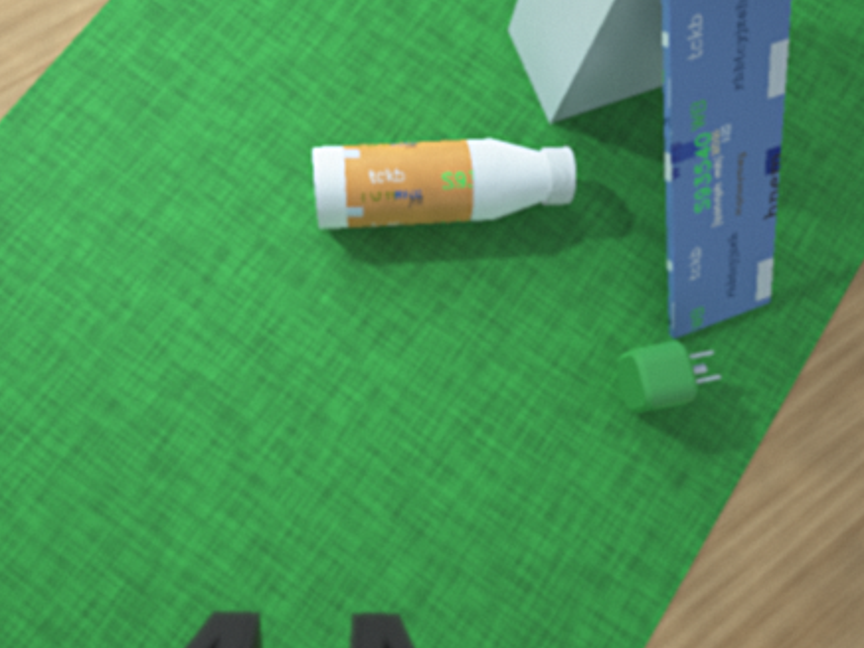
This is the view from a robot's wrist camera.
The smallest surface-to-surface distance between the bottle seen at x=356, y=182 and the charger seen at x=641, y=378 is 85 mm.
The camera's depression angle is 77°.
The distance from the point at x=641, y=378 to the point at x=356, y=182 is 172 mm.
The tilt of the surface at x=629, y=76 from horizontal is 90°.
